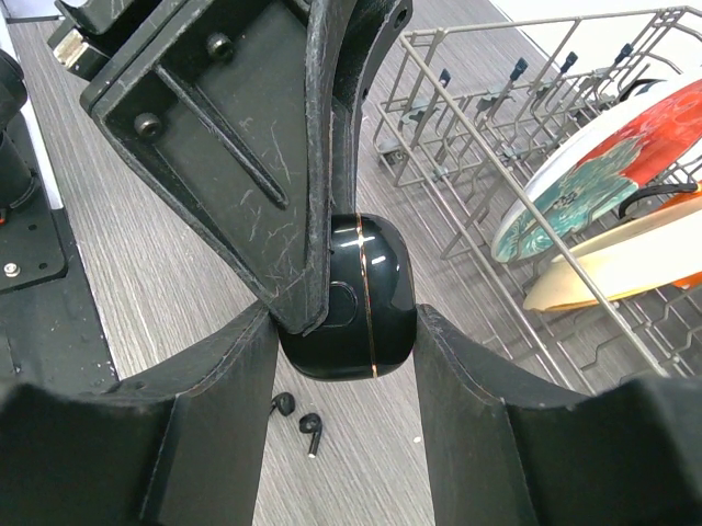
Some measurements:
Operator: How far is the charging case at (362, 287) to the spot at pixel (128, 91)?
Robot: approx. 0.081m
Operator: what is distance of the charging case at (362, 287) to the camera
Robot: approx. 0.127m
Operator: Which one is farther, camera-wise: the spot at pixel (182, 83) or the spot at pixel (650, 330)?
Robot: the spot at pixel (650, 330)
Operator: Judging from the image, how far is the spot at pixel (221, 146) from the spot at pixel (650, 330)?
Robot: approx. 0.481m
